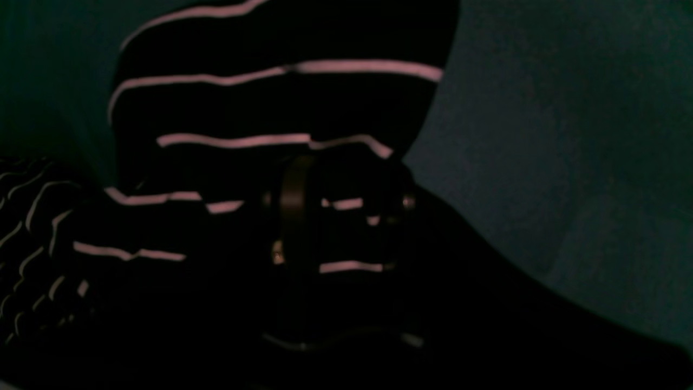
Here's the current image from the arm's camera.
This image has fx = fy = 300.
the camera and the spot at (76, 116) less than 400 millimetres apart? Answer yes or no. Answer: Yes.
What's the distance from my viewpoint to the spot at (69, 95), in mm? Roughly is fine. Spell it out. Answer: One hundred eighty-five millimetres.
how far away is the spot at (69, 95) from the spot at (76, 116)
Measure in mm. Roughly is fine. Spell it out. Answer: Thirteen millimetres.
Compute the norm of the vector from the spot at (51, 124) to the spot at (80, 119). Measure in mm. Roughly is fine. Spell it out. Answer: Twenty-eight millimetres.
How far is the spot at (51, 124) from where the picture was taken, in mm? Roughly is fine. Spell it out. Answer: One hundred ninety-three millimetres.
